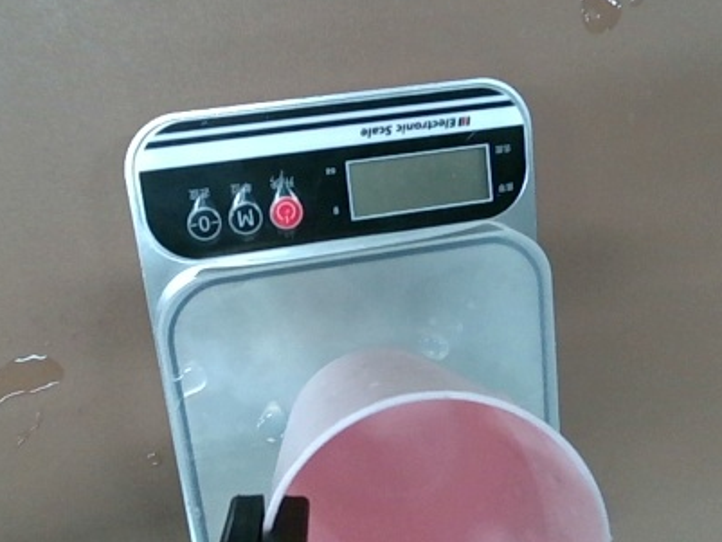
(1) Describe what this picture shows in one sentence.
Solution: A pink cup is at a silver electronic scale with a blank display, on a brown surface with a few drops of liquid, and dark gripper fingers are at the cup's rim.
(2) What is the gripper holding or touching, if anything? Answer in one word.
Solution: Cup
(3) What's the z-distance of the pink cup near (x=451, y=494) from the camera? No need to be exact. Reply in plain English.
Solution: Its depth is about 0.22 m.
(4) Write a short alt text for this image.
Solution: Pink cup and electronic scale
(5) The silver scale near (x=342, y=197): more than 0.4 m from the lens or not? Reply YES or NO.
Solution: NO
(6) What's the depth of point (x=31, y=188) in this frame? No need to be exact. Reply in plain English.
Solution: That's 0.24 m.
